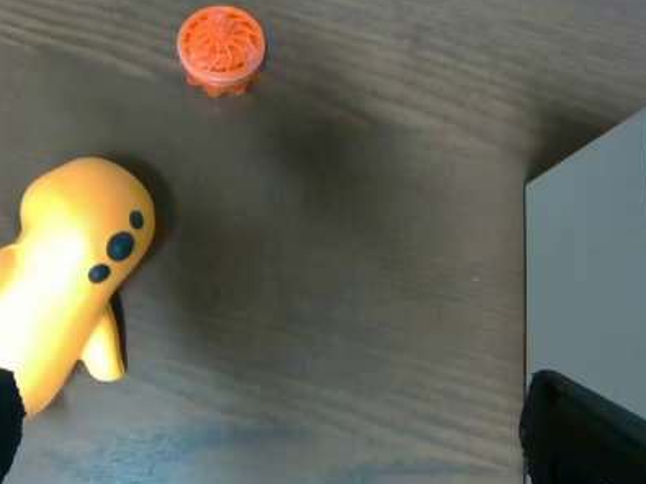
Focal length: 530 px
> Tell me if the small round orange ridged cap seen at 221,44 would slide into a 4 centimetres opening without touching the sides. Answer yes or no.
no
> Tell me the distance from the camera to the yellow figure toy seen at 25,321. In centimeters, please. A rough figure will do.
22 centimetres
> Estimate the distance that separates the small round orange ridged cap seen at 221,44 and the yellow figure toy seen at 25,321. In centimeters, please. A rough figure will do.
19 centimetres
